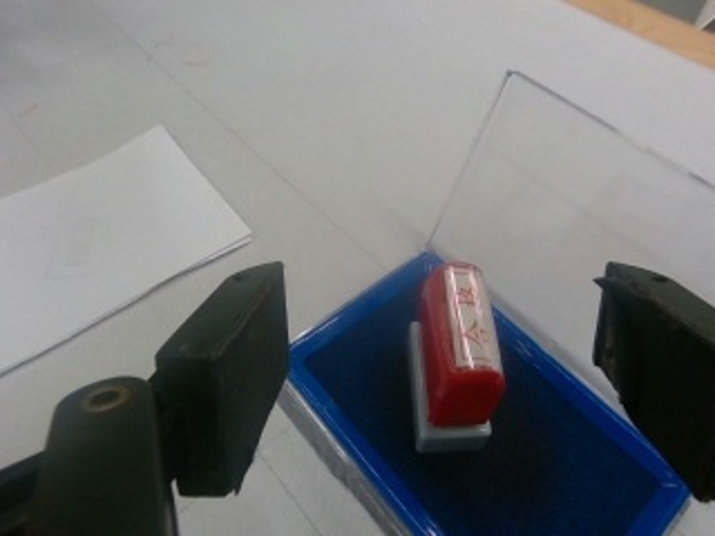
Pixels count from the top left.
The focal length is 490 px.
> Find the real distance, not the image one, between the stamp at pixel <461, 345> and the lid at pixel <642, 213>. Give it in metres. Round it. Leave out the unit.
0.10
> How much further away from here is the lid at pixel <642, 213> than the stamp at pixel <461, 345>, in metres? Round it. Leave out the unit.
0.04
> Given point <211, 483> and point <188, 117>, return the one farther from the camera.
point <188, 117>
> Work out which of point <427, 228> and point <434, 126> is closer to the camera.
point <427, 228>
